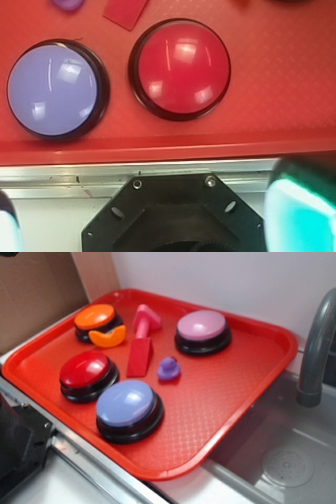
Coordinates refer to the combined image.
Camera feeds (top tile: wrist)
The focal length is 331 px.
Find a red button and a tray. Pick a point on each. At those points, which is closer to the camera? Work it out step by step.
Red button: at (180, 68), depth ≈ 25.9 cm
Tray: at (323, 105), depth ≈ 29.1 cm
Comparison: 25.9 < 29.1
Answer: red button
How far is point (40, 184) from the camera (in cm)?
28.3
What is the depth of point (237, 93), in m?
0.289
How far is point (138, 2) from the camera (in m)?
0.280
